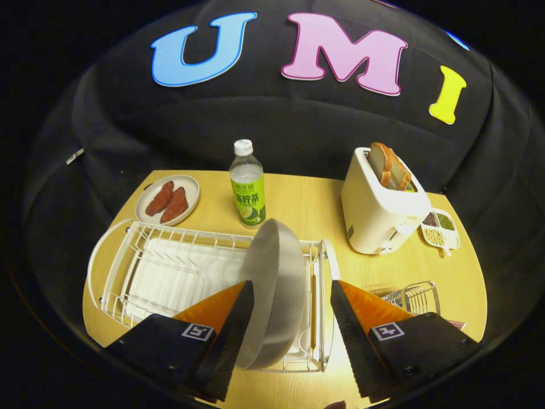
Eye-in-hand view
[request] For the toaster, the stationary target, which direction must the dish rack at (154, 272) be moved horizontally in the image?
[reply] Right
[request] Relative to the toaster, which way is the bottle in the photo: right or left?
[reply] Left
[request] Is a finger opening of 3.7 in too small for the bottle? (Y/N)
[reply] N
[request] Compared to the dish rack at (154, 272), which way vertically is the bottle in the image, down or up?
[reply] Up
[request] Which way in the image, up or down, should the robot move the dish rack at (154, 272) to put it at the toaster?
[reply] Up
